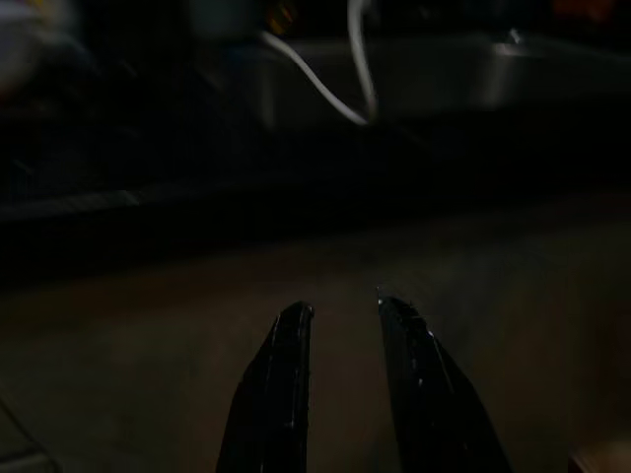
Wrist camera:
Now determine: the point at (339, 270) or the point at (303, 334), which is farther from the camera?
point at (339, 270)
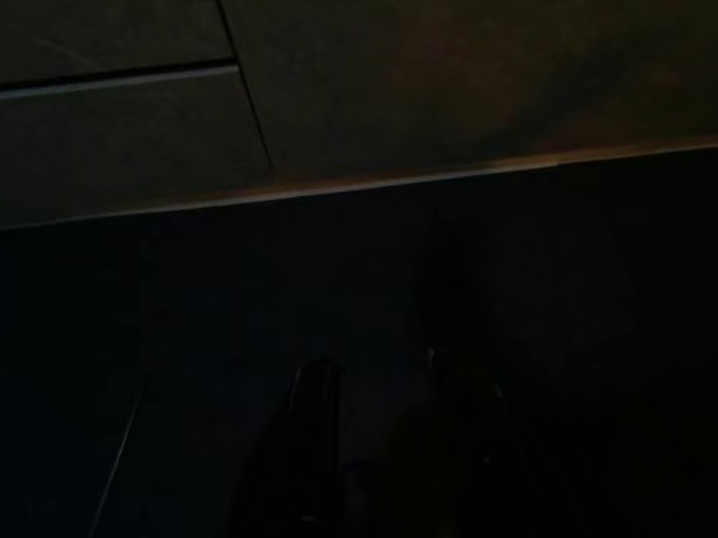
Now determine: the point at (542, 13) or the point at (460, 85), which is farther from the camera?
point at (460, 85)
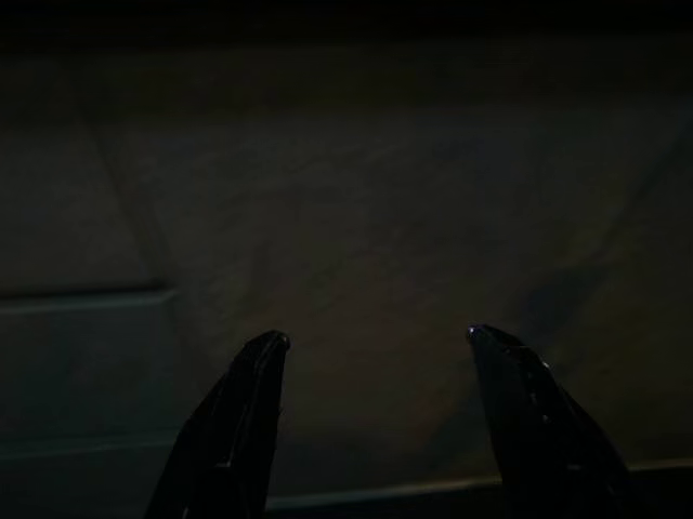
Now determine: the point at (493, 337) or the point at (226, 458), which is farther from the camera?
point at (493, 337)
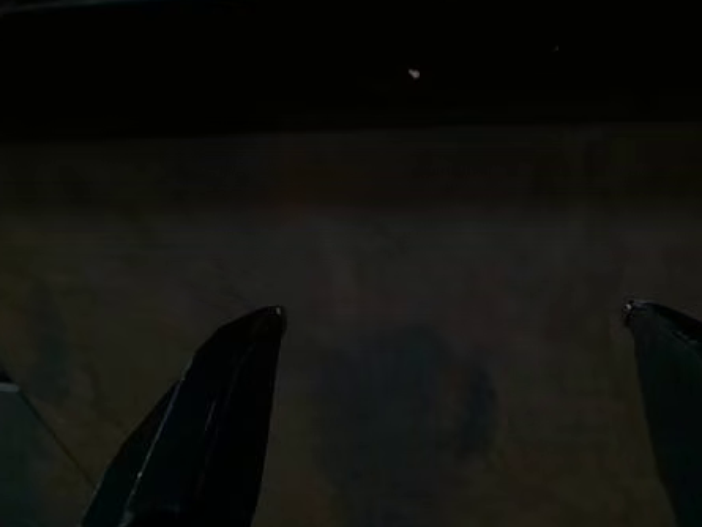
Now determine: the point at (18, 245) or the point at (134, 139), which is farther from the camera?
point at (18, 245)
